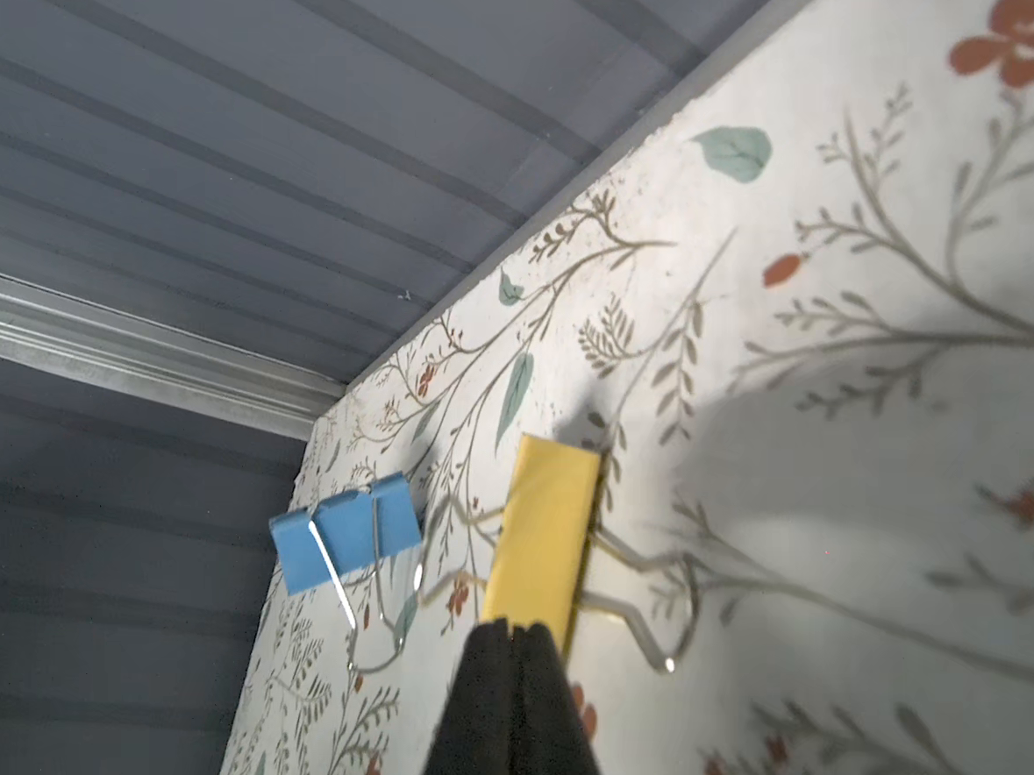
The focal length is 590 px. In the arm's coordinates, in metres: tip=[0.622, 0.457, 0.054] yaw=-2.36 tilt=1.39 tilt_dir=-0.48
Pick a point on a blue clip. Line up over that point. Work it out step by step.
Blue clip: pixel (375, 510)
Going straight down, the gripper lands at: (659, 683)
Error right in the image ~ -0.115 m
Error up in the image ~ 0.072 m
Image right, in the arm's axes = (cos(yaw), sin(yaw)) = (cos(-2.36), sin(-2.36)) = (-0.710, -0.704)
Image up, in the arm's axes = (-sin(yaw), cos(yaw)) = (0.704, -0.710)
Move = error right * image right + error up * image up = -0.115 * (-0.710, -0.704) + 0.072 * (0.704, -0.710) = (0.132, 0.030) m
New position = tip + move = (0.622, 0.457) + (0.132, 0.030) = (0.754, 0.487) m
Length of the move = sqrt(0.132**2 + 0.030**2) = 0.135 m
Lined up already (within 0.02 m)? 0.135 >= 0.02, so no
